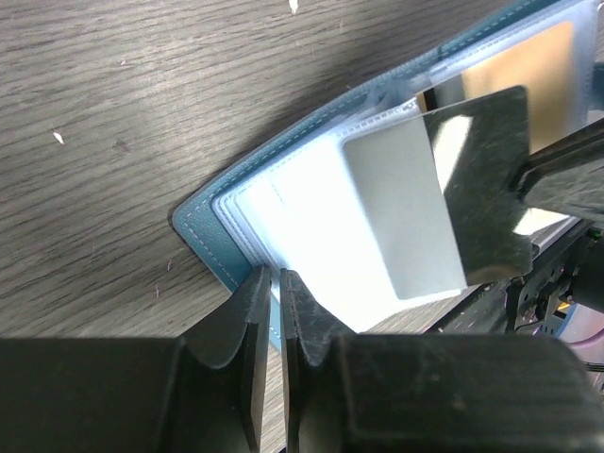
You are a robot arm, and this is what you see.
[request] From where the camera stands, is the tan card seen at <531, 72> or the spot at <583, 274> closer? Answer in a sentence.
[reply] From the camera's viewpoint, the closer of the tan card seen at <531, 72> and the spot at <583, 274> is the tan card seen at <531, 72>.
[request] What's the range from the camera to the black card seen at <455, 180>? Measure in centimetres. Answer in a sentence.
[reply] The camera is separated from the black card seen at <455, 180> by 13.9cm.
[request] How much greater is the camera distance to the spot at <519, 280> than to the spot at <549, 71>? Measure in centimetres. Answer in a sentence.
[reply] The spot at <519, 280> sits deeper in the scene than the spot at <549, 71>, by 16.9cm.
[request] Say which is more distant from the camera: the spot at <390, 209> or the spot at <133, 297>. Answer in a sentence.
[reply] Between the spot at <390, 209> and the spot at <133, 297>, the greater distance from the camera belongs to the spot at <390, 209>.
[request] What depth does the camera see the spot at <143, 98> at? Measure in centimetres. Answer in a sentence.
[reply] The distance from the camera to the spot at <143, 98> is 10.8cm.
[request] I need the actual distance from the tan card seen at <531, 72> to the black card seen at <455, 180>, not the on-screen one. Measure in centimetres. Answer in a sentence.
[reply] As the crow flies, the tan card seen at <531, 72> to the black card seen at <455, 180> is 4.3cm.
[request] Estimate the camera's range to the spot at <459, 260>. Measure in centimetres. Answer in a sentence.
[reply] The depth of the spot at <459, 260> is 15.9cm.
